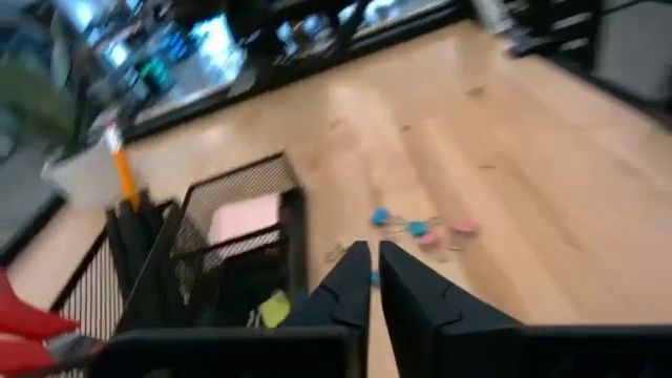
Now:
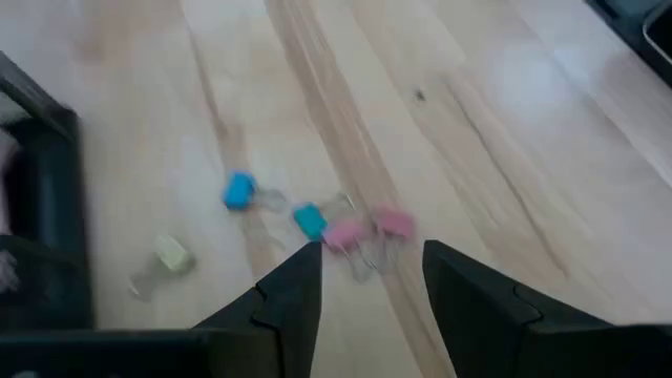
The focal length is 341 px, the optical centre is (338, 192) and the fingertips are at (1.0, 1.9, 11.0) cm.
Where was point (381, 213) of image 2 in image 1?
[459, 224]
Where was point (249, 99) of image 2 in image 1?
[388, 176]
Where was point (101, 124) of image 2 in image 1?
[316, 193]
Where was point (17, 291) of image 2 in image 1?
[278, 255]
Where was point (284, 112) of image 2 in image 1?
[405, 181]
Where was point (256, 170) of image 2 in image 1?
[389, 207]
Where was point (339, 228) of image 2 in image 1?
[433, 232]
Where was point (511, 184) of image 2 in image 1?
[544, 206]
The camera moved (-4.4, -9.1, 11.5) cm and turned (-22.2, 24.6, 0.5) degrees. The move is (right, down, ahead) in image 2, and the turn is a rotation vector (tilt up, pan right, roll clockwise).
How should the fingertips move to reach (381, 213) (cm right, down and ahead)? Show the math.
In image 1: (459, 224)
Lens distortion: small
Without the rotation = (459, 224) rotated by (22.2, -24.6, -0.5) degrees = (307, 88)
Shift in y = 88 − 213 = -125 px
Pixels from centre = 88 − 192 = -104 px
Depth = (focal length × move down − pixels from centre × move ahead) ÷ shift = (341 × (-9.1) − (-104) × 11.5) ÷ (-125) = (-3103.1 − (-1196)) ÷ (-125) = -1907.1 ÷ (-125) = 15.3 cm
Right of the camera = (x − centre x) × depth ÷ focal length = (381 − 338) × 15.3 ÷ 341 = 1.9 cm
Down from the camera = (y − centre y) × depth ÷ focal length = (213 − 192) × 15.3 ÷ 341 = 0.9 cm
Offset = (right, down, depth) − fingertips = (1.9, 0.9, 15.3) − (1.0, 1.9, 11.0) = (0.9, -1.0, 4.3) cm
Is that point where the fingertips would close? no
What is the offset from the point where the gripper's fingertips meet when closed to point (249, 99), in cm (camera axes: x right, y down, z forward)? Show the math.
In image 1: (388, 176)
Lens distortion: small
Without the rotation = (388, 176) rotated by (22.2, -24.6, -0.5) degrees = (233, 29)
Shift in y = 29 − 99 = -70 px
Pixels from centre = 29 − 192 = -163 px
Depth = (focal length × move down − pixels from centre × move ahead) ÷ shift = (341 × (-9.1) − (-163) × 11.5) ÷ (-70) = (-3103.1 − (-1874.5)) ÷ (-70) = -1228.6 ÷ (-70) = 17.6 cm
Right of the camera = (x − centre x) × depth ÷ focal length = (249 − 338) × 17.6 ÷ 341 = -4.6 cm
Down from the camera = (y − centre y) × depth ÷ focal length = (99 − 192) × 17.6 ÷ 341 = -4.8 cm
Offset = (right, down, depth) − fingertips = (-4.6, -4.8, 17.6) − (1.0, 1.9, 11.0) = (-5.6, -6.7, 6.6) cm
Is that point where the fingertips would close? no
